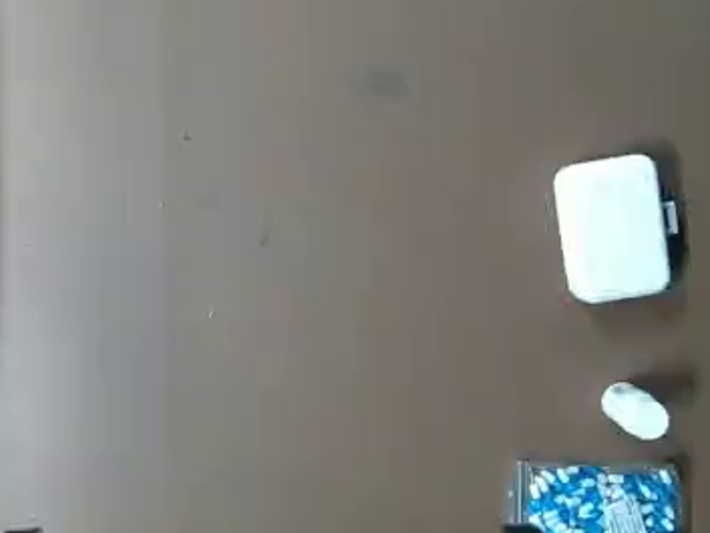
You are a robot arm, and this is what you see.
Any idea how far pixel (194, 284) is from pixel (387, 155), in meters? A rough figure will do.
0.19 meters
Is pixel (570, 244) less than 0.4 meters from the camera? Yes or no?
No
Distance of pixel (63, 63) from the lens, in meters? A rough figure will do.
0.60 meters
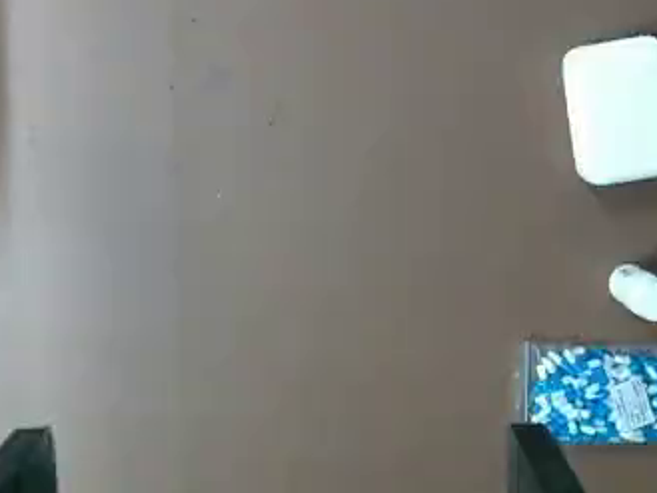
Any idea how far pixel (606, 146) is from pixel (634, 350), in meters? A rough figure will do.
0.18 meters
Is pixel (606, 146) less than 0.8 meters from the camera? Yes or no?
Yes
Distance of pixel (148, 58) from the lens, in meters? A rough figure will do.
0.60 meters
